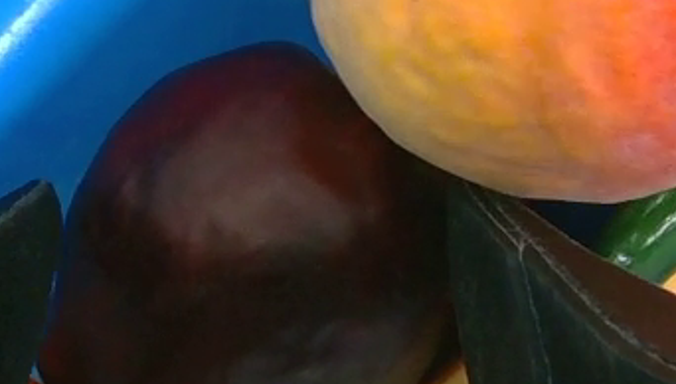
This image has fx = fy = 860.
Between point <649, 52> and point <467, 317>, the one lying at greater depth is point <467, 317>.
In terms of distance to the camera, between point <420, 204> and point <667, 337> the larger belongs to point <420, 204>.
A string stretched from point <649, 52> to point <420, 204> would measure 0.047 m.
